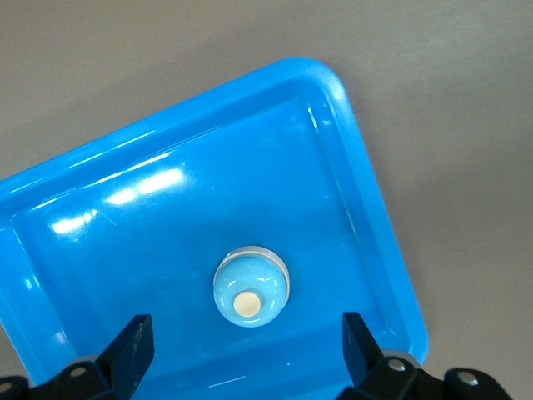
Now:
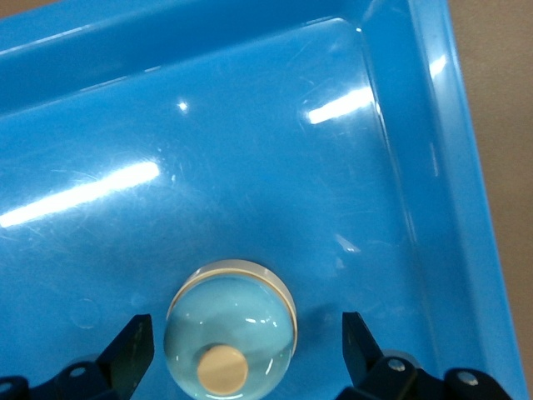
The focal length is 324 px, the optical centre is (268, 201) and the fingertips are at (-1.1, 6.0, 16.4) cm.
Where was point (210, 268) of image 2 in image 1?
[235, 252]
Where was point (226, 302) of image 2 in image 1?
[246, 270]
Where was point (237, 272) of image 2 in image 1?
[251, 253]
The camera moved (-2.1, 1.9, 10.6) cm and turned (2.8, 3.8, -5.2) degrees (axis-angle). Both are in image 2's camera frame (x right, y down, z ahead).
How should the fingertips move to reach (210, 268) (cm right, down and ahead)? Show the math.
Same point in image 1: (235, 252)
Lens distortion: small
Corrected for the turn = (235, 252) rotated by (-2.8, -3.8, 5.2) degrees = (207, 265)
Shift in x = 207 - 210 = -3 px, too small to triangulate
Estimated depth ≈ 15.5 cm
Right of the camera = (x - centre x) × depth / focal length = (210 - 268) × 15.5 / 324 = -2.8 cm
Down from the camera = (y - centre y) × depth / focal length = (268 - 201) × 15.5 / 324 = 3.2 cm
Offset = (right, down, depth) - fingertips = (-2.8, 3.2, 15.5) - (-1.1, 6.0, 16.4) = (-1.7, -2.8, -0.9) cm
Would closing now pinch that exact spot? no
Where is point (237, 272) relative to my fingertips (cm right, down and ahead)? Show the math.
Same point in image 1: (251, 253)
Lens distortion: small, but there's too little parallax to triangulate reliably
Estimated depth ≈ 15.0 cm
Right of the camera = (x - centre x) × depth / focal length = (237 - 268) × 15.0 / 324 = -1.4 cm
Down from the camera = (y - centre y) × depth / focal length = (272 - 201) × 15.0 / 324 = 3.3 cm
Offset = (right, down, depth) - fingertips = (-1.4, 3.3, 15.0) - (-1.1, 6.0, 16.4) = (-0.3, -2.7, -1.4) cm
Would closing now pinch that exact spot? no
